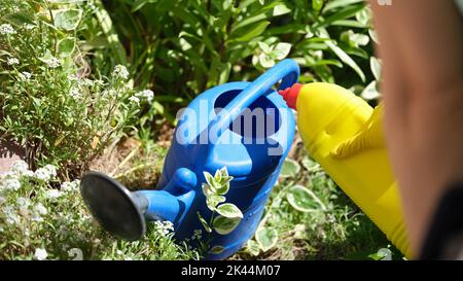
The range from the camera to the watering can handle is 5 feet.
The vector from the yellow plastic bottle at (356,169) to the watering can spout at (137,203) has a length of 1 foot.
